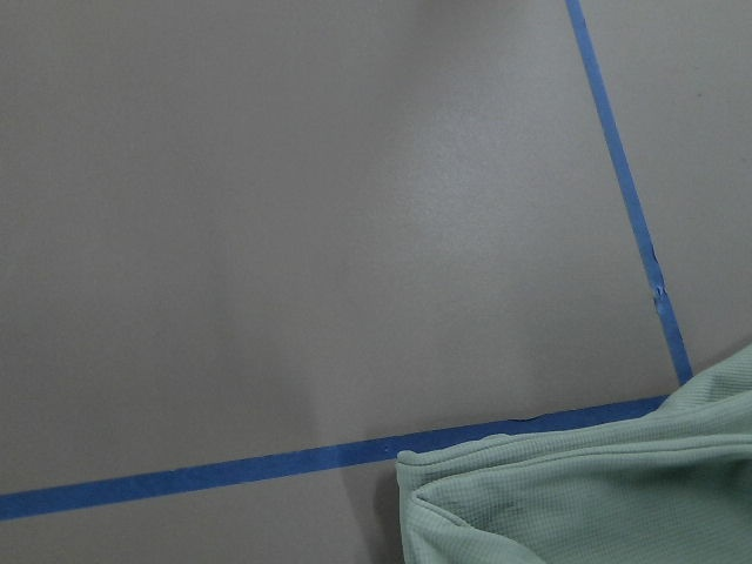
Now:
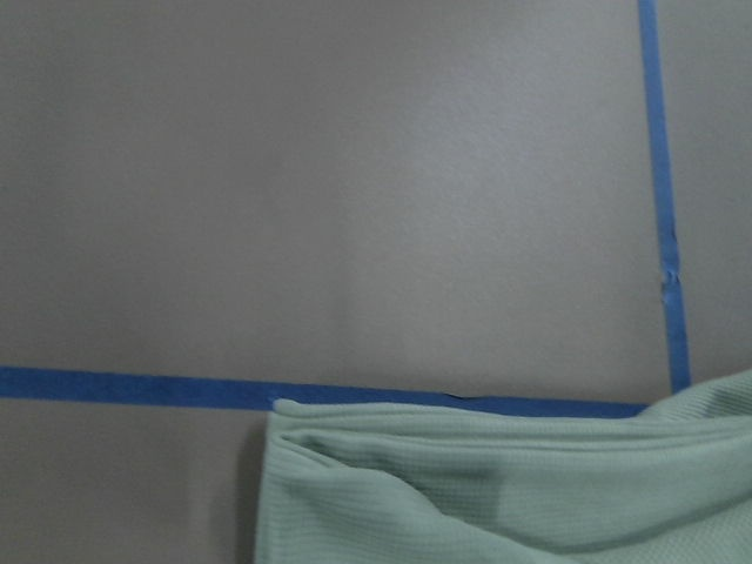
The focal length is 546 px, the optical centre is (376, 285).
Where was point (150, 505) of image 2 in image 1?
[321, 546]
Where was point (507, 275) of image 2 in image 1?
[536, 318]
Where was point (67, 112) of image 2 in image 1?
[191, 265]
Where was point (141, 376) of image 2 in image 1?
[292, 453]
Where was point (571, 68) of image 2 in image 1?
[550, 143]
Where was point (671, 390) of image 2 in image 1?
[679, 383]
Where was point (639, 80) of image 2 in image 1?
[604, 140]
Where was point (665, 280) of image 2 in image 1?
[656, 295]
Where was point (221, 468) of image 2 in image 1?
[364, 509]
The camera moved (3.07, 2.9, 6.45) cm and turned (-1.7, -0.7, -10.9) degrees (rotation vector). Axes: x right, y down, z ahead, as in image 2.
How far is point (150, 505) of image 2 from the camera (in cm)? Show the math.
Match in image 1: (321, 546)
Lens distortion: small
Without the rotation = (321, 546) rotated by (1.7, 0.7, 10.9) degrees = (282, 512)
Shift in x = 282 - 150 = 132 px
Pixels from centre = 282 - 376 = -94 px
Depth = (focal length · move right - pixels from centre · move ahead) / shift = (546 · 3.07 - (-94) · 6.45) / 132 = (1676.22 - (-606.3)) / 132 = 2282.52 / 132 = 17.3 cm
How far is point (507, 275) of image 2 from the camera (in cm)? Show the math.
Match in image 1: (536, 318)
Lens distortion: small
Without the rotation = (536, 318) rotated by (1.7, 0.7, 10.9) degrees = (535, 332)
Shift in y = 332 - 275 = 57 px
Pixels from centre = 332 - 285 = 47 px
Depth = (focal length · move down - pixels from centre · move ahead) / shift = (546 · 2.9 - 47 · 6.45) / 57 = (1583.4 - 303.15) / 57 = 1280.25 / 57 = 22.5 cm
